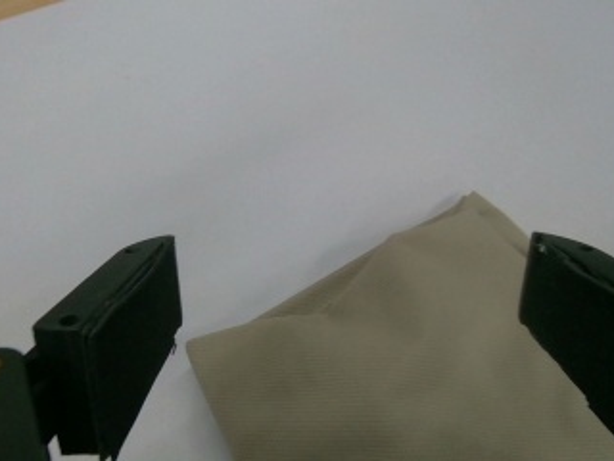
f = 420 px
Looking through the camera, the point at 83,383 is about 62 mm away.
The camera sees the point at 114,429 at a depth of 67 mm.
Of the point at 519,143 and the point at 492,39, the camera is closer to the point at 519,143.
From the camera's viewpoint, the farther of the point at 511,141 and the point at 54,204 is the point at 511,141.
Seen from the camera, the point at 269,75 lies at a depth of 253 mm.
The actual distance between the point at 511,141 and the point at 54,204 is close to 241 mm.
